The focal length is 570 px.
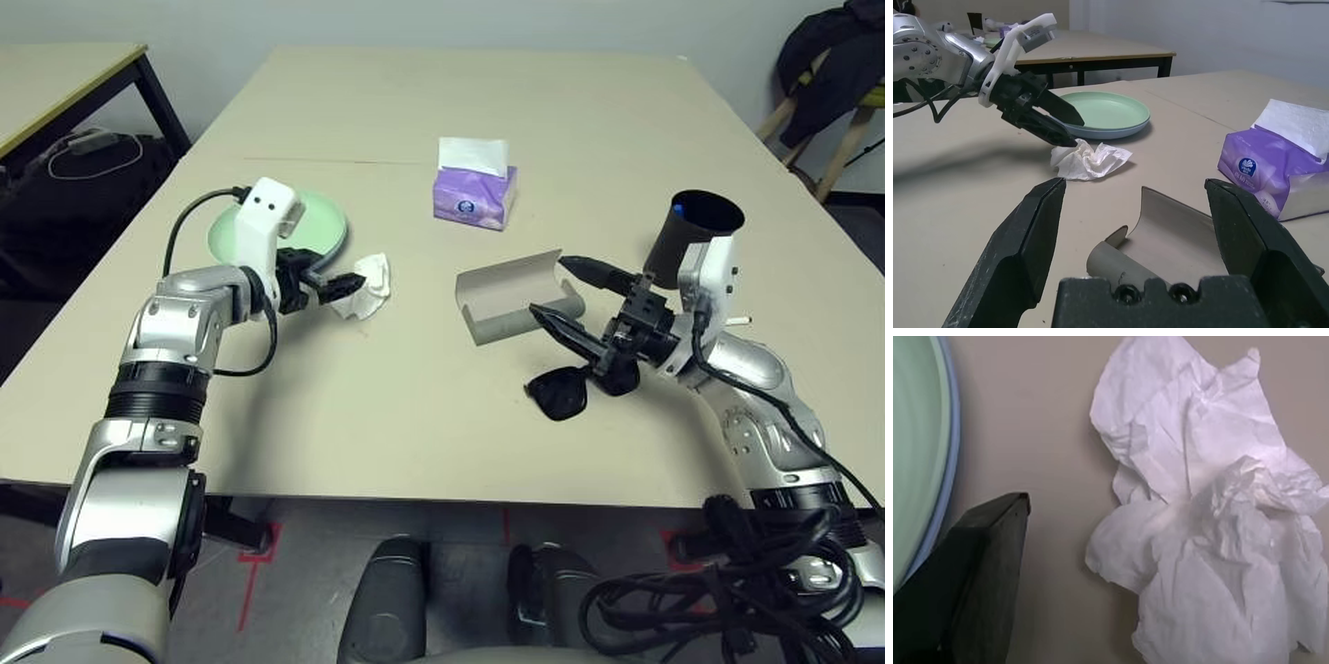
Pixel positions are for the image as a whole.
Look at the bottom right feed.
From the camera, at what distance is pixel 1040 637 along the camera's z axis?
6.32 inches

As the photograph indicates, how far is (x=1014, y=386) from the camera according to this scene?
193mm

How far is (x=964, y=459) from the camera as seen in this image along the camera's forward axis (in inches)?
7.20

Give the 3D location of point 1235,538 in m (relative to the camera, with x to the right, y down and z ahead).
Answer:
(0.030, 0.009, 0.134)

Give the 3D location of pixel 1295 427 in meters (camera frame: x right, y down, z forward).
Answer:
(0.063, -0.024, 0.184)

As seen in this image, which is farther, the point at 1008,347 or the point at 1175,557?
the point at 1008,347

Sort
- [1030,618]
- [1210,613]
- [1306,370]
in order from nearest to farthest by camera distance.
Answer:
[1210,613], [1030,618], [1306,370]

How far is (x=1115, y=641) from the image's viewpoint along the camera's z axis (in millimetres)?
160

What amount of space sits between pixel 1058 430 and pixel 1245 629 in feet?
0.296

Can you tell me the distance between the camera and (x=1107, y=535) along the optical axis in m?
0.153

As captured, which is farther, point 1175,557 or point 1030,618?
point 1030,618

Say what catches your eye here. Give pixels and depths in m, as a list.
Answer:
- crumpled white tissue (1208, 549): 0.138 m

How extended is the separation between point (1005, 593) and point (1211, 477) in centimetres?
6.6

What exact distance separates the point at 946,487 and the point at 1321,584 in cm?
10.7

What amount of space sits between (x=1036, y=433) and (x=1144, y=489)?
4.6 cm

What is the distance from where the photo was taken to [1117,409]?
0.539ft

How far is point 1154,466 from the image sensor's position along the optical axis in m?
0.155

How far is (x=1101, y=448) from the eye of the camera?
18.3cm
